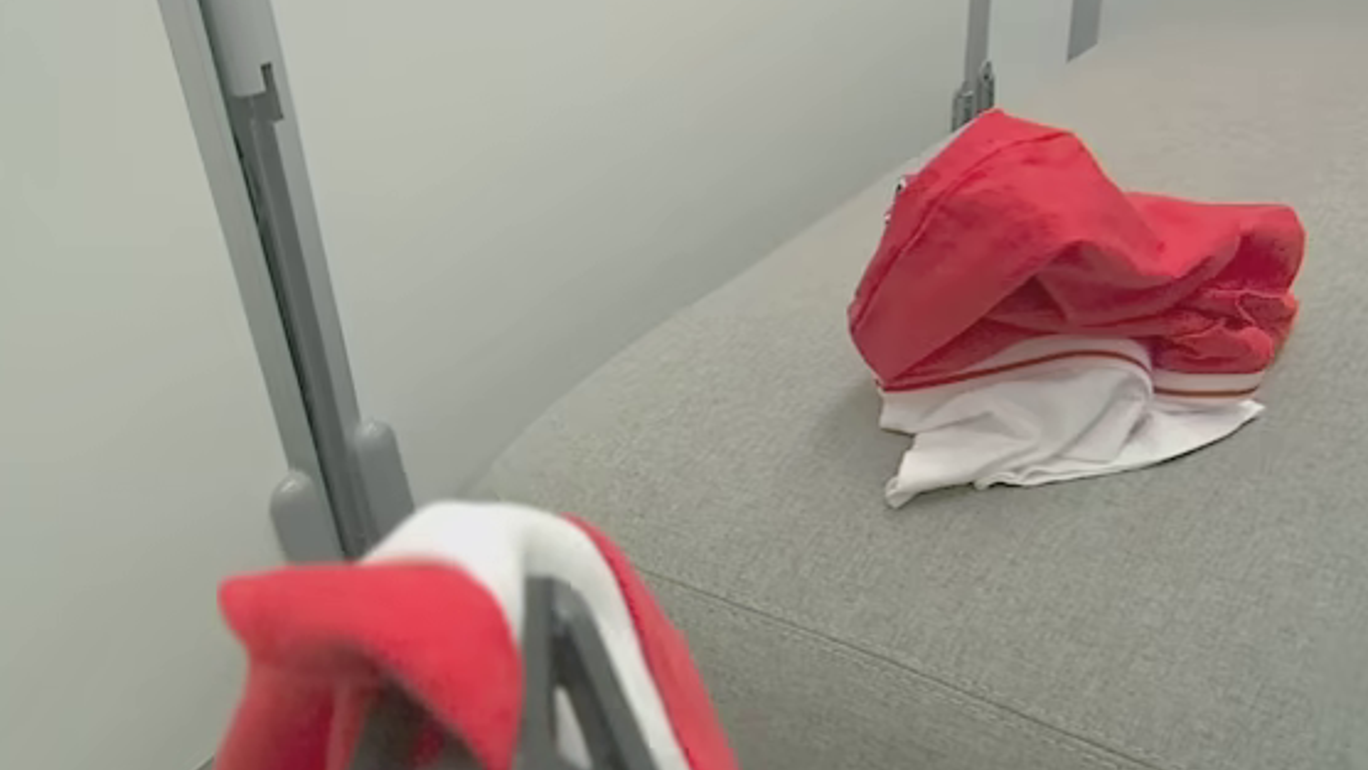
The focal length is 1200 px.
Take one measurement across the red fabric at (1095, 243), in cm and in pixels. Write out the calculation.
Physical size ≈ 17.1 cm
Endpoints: (873, 254), (1303, 233)
Apparent size = √((1303 − 873)² + (254 − 233)²) = 431 px
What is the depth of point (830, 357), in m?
0.597
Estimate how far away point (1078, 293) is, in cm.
46.4
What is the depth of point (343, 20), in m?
0.750
